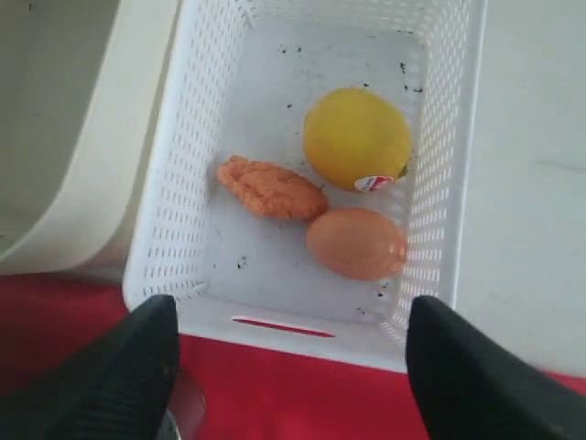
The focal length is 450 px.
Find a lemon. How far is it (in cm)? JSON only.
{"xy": [357, 137], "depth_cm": 24.6}
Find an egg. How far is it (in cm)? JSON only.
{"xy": [356, 242], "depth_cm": 25.3}
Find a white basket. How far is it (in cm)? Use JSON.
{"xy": [439, 183], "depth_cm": 22.8}
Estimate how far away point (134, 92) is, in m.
0.20
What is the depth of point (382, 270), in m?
0.25
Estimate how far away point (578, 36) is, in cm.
30.1
